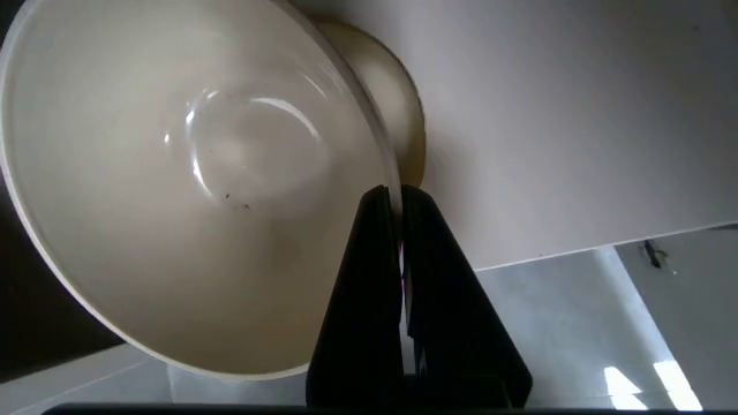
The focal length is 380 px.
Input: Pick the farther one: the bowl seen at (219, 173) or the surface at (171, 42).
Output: Looks like the bowl seen at (219, 173).
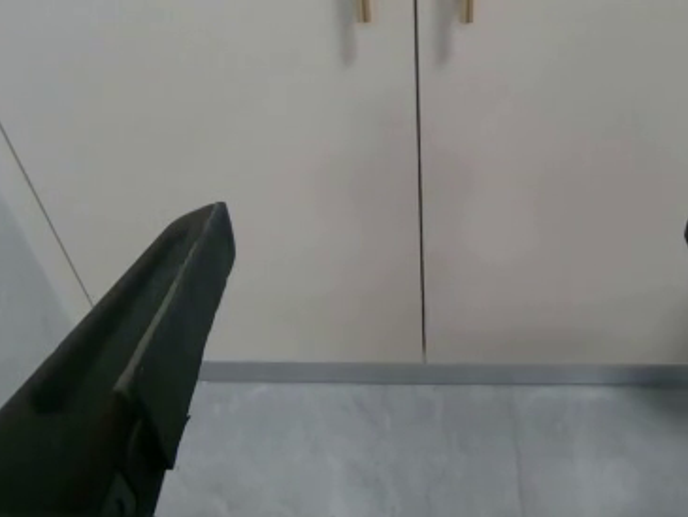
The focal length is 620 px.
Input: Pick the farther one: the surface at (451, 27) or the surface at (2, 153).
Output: Looks like the surface at (2, 153).
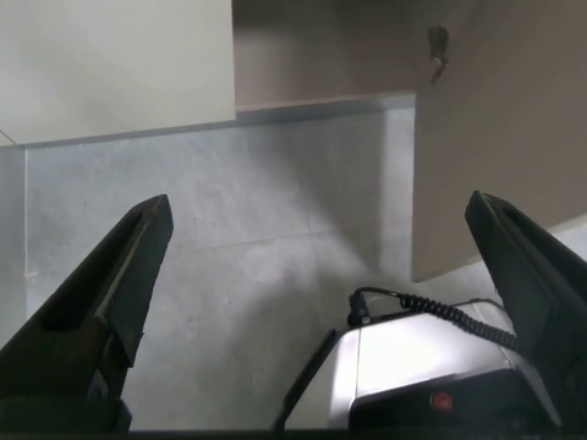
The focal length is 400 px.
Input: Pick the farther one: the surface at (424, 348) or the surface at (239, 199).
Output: Looks like the surface at (239, 199).
